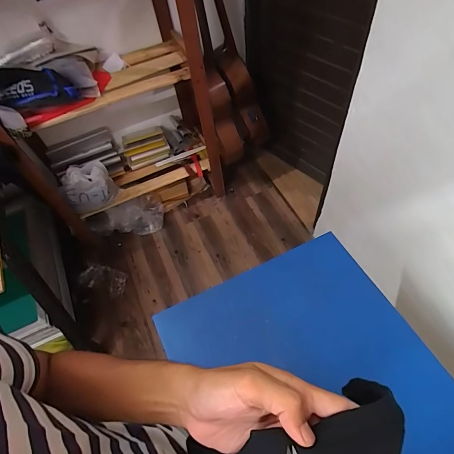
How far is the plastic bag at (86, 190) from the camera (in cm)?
152.3
